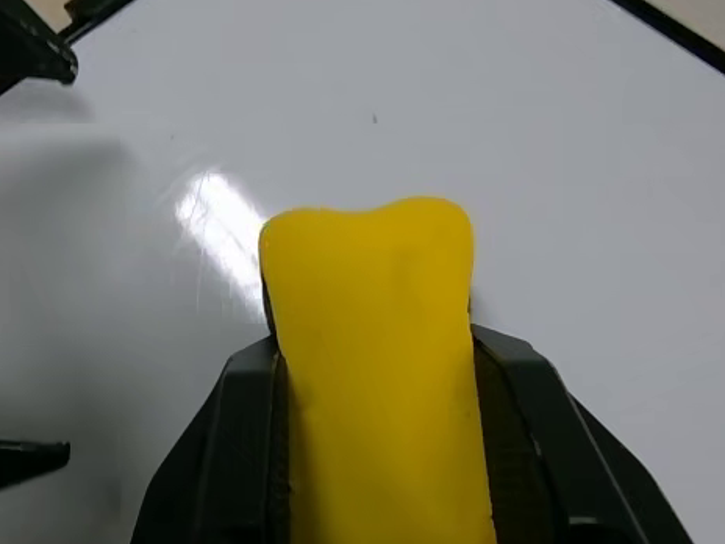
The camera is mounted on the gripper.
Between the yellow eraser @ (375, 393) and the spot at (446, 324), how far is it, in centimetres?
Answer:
1.5 centimeters
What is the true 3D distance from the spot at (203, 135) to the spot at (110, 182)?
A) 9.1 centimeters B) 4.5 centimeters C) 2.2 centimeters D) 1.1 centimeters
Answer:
C)
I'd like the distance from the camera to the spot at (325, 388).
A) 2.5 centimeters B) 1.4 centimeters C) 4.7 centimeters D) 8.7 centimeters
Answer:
D)
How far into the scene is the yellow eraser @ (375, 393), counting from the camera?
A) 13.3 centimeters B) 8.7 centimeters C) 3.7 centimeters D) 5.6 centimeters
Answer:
B)
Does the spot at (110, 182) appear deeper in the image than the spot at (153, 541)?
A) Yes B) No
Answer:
A)
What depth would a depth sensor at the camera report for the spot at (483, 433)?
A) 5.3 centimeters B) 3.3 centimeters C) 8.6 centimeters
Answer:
C)
